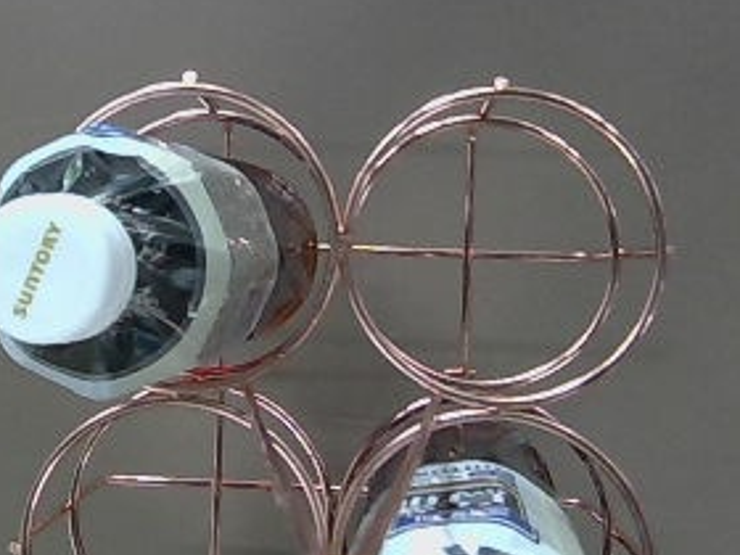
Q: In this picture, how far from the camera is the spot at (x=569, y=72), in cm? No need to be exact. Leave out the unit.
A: 49
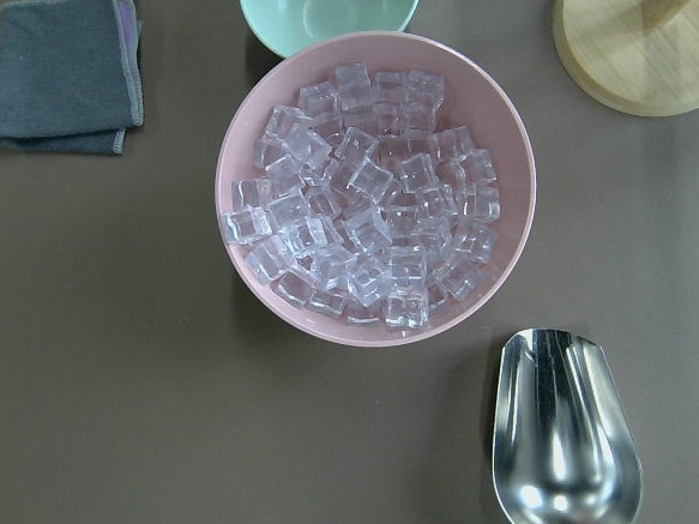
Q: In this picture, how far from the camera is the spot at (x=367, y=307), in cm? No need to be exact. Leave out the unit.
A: 36
